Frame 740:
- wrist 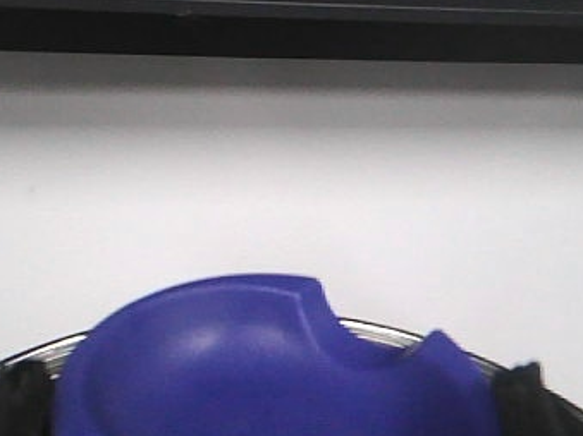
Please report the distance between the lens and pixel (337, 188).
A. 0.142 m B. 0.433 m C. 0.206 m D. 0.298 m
B
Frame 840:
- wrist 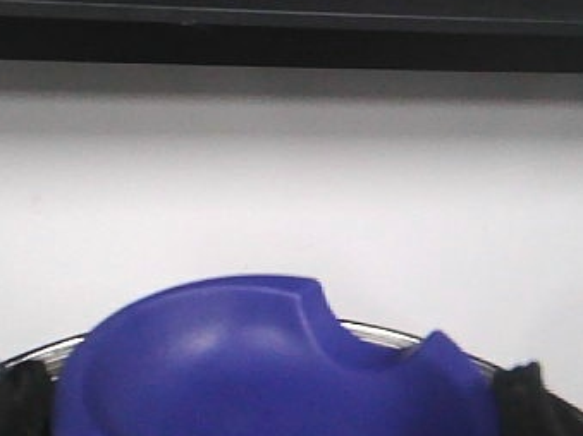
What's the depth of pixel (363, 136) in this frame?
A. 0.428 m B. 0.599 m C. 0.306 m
A
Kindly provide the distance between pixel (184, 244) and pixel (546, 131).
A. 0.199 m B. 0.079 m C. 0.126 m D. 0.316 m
A
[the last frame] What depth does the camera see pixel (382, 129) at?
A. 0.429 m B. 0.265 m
A
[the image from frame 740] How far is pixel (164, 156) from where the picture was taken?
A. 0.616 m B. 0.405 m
B
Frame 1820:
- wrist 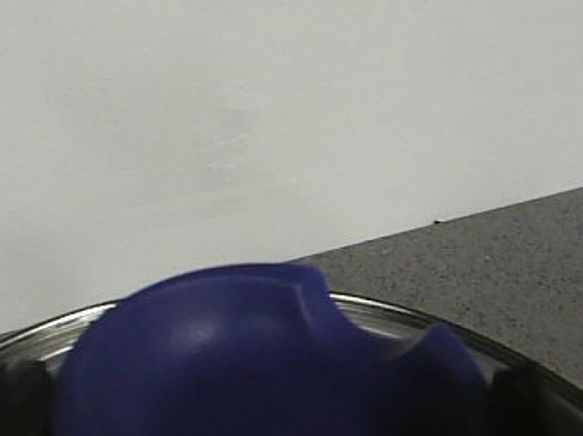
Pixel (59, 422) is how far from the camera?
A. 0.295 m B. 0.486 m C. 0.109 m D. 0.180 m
C
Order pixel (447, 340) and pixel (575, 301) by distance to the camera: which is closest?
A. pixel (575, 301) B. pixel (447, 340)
B
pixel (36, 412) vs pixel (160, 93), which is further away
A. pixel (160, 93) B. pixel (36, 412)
A
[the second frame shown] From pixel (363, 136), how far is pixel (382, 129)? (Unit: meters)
0.010 m
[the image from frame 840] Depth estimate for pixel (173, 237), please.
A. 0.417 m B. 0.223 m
A
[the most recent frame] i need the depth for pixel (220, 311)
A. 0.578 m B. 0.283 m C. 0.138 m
C
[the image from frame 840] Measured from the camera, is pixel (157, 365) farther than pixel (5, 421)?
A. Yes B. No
A
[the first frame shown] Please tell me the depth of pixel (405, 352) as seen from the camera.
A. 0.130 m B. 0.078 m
A
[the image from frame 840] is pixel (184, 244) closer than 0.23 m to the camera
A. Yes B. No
B
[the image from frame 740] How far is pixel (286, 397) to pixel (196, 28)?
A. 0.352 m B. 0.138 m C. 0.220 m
C
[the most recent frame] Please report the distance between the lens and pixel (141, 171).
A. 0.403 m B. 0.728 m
A
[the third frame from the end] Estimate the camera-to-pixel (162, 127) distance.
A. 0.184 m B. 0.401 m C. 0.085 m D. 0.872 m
B
